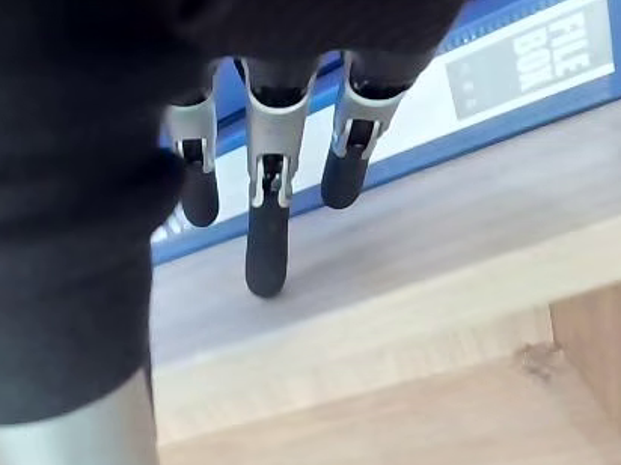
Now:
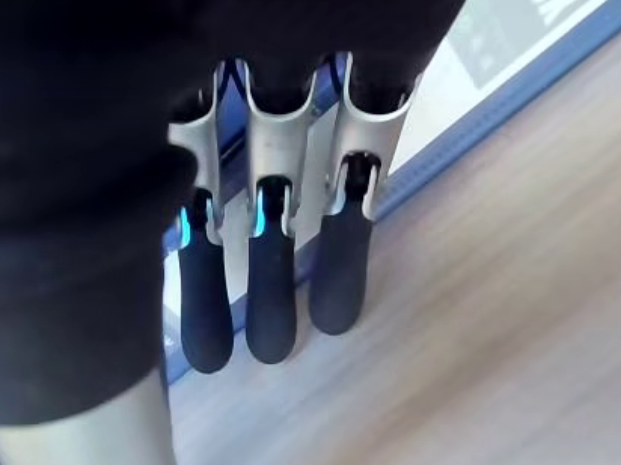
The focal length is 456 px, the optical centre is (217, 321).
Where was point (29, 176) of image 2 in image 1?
on the gripper
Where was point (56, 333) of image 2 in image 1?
on the gripper
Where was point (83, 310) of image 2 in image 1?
on the gripper
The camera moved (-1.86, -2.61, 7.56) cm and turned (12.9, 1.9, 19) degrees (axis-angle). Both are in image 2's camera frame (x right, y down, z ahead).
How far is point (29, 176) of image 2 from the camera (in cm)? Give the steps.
In image 1: it moves with the camera, so can't triangulate
Depth ≈ 4.5 cm
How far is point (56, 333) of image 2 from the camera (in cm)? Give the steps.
In image 1: it moves with the camera, so can't triangulate
Depth ≈ 5.3 cm
